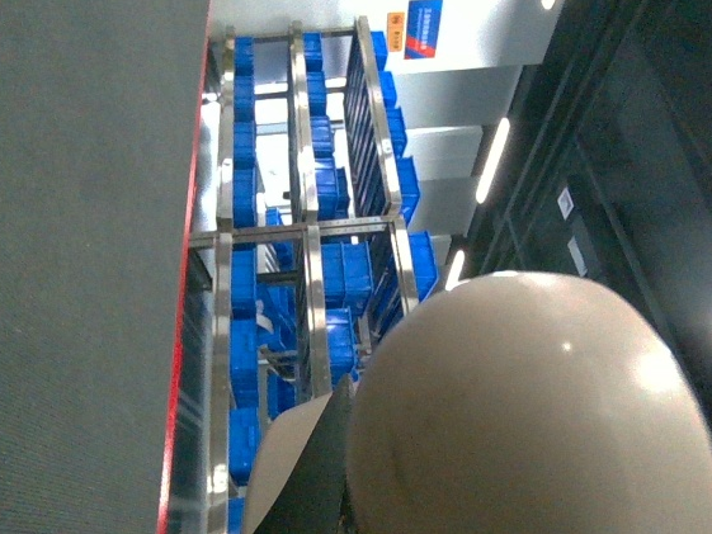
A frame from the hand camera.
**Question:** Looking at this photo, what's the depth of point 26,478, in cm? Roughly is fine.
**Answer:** 32

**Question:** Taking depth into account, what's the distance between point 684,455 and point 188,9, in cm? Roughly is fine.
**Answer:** 94

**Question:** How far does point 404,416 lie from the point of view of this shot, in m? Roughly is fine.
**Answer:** 0.08

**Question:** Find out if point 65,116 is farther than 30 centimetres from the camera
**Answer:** yes

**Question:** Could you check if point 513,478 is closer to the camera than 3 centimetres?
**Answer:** no

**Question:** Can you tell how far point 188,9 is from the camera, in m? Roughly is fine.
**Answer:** 0.83

